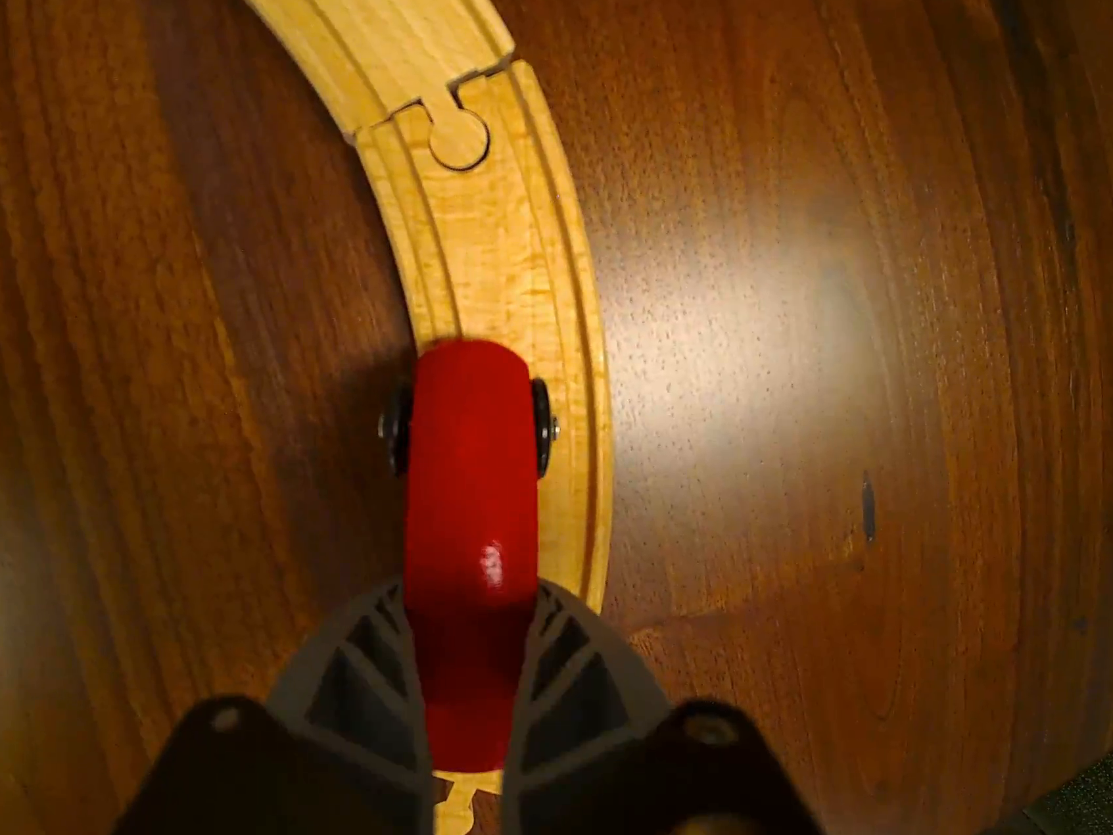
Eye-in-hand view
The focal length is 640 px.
- the red train how wide
[cm]
= 2
- Before I go further, how long is the red train in cm?
= 8
